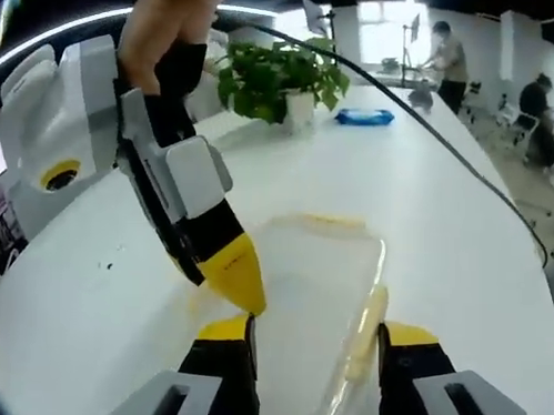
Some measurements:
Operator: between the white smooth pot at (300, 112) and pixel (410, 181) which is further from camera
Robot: The white smooth pot at (300, 112).
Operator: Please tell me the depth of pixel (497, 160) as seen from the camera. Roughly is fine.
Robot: 1817 mm.
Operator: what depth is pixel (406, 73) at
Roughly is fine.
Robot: 2761 mm.
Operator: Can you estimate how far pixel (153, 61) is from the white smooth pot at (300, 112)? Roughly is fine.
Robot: 535 mm.
